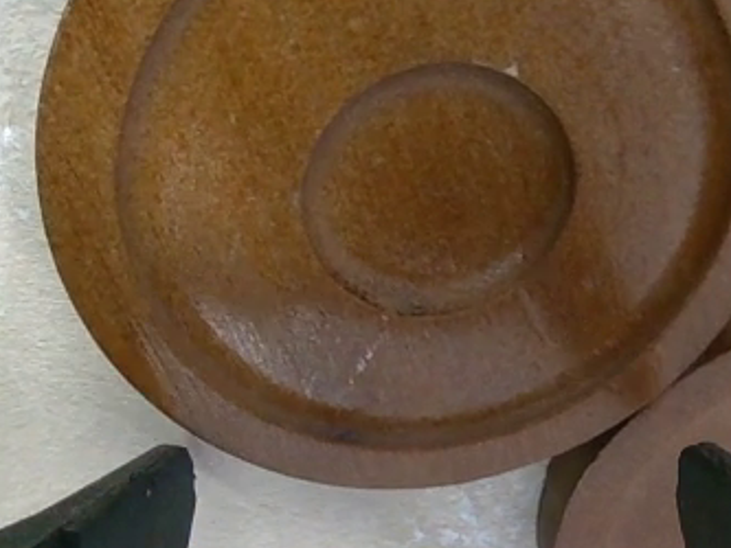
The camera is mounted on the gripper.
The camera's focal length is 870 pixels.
> distance camera point (x=47, y=369)
Use meters.
About 0.14 metres.
> What's the depth to point (x=409, y=546) in meters?
About 0.18 metres.
> What's the z-distance of point (x=277, y=503) from the camera in meters?
About 0.17 metres.
